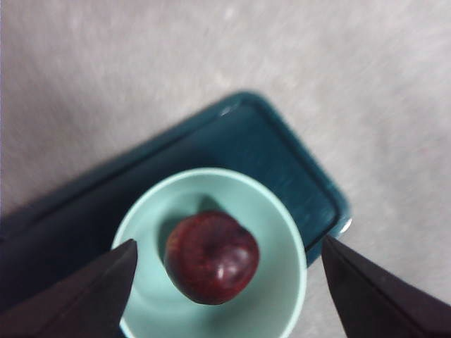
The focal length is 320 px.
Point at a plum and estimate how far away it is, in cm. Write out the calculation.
Position in the image: (227, 241)
Opposite edges: (175, 226), (244, 287)
Apparent size = sqrt((244 - 175)^2 + (287 - 226)^2) = 92 px
Physical size ≈ 5.9 cm
Distance from the camera = focal length * physical size / apparent size = 320 * 5.9 / 92 = 20.5 cm
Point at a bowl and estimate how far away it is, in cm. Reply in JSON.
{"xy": [276, 229], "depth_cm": 22.7}
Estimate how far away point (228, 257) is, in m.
0.196
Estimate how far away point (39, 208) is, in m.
0.227
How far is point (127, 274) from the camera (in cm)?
11.2
